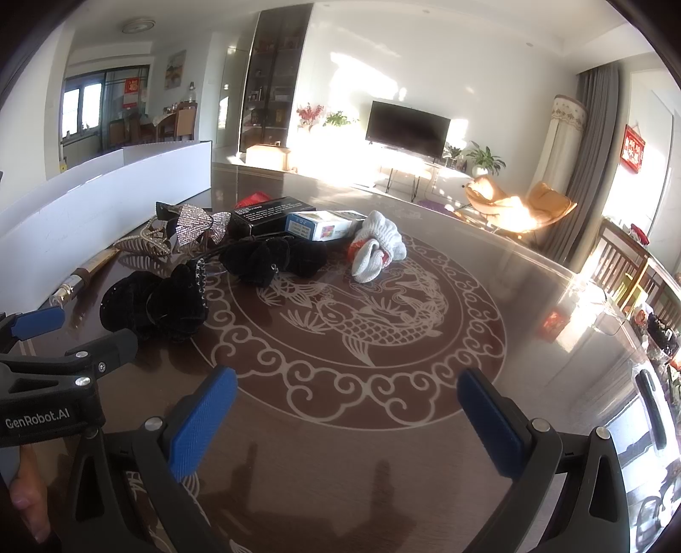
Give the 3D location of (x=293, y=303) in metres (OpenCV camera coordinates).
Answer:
(-0.046, 0.010, 0.225)

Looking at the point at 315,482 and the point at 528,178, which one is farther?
the point at 528,178

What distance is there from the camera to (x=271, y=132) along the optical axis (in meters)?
3.01

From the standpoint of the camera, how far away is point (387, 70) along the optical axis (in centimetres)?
220.4

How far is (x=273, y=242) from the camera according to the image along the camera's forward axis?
225 millimetres

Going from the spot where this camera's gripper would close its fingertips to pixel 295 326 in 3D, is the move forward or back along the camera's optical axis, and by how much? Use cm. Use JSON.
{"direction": "forward", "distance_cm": 7.4}

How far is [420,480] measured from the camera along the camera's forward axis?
119 mm

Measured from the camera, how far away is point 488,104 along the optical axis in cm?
204.5

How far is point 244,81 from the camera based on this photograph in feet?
8.97

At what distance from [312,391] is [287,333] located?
5.3 cm

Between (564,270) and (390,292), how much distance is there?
1.666 feet

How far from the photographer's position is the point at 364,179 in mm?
2788

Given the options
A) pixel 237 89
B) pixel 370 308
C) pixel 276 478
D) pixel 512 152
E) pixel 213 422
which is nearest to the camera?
pixel 213 422

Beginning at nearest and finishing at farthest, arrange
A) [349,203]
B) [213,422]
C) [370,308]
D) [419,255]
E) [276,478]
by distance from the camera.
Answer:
[213,422], [276,478], [370,308], [419,255], [349,203]

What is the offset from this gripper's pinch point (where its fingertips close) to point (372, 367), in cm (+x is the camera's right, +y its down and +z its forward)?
(1.8, 1.9, 5.5)

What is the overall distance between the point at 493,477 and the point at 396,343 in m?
0.13

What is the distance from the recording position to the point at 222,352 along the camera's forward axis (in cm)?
16.9

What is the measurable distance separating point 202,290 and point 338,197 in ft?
1.23

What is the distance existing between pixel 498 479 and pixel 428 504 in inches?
2.15

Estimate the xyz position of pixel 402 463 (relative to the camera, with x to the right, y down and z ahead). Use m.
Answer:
(0.033, 0.102, 0.128)

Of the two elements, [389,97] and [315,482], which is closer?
[315,482]

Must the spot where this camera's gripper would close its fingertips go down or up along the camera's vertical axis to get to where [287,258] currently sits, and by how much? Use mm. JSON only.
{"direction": "up", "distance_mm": 67}

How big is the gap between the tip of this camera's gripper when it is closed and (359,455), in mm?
59

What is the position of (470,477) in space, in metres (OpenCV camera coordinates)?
(0.078, 0.117, 0.120)

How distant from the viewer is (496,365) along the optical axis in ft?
0.66

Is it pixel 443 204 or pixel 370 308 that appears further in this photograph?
pixel 443 204
